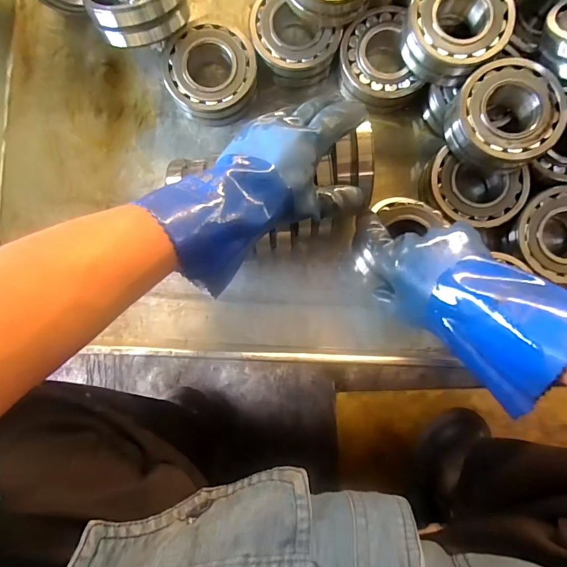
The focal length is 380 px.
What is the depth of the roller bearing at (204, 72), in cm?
49.0
